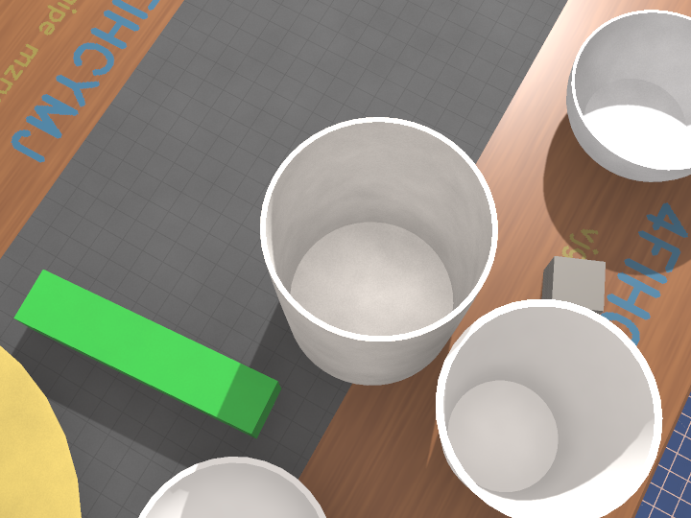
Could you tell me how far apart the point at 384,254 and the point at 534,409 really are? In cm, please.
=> 11.2 centimeters
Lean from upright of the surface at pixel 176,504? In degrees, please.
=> 46 degrees
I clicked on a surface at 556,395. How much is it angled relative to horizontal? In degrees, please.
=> 83 degrees
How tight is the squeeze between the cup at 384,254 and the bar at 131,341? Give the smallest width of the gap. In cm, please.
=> 2.1 centimeters
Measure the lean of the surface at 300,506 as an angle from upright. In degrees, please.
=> 41 degrees
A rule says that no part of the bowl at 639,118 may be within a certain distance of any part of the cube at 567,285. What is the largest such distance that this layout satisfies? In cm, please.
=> 4.8 centimeters
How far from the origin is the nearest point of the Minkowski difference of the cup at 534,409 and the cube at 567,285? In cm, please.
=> 3.3 centimeters
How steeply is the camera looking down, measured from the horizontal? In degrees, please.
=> 73 degrees
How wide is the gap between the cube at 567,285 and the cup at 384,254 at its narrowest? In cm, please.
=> 4.4 centimeters
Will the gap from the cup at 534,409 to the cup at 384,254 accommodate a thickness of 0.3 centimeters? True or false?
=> true
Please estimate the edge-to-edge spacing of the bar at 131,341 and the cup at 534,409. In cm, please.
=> 8.1 centimeters
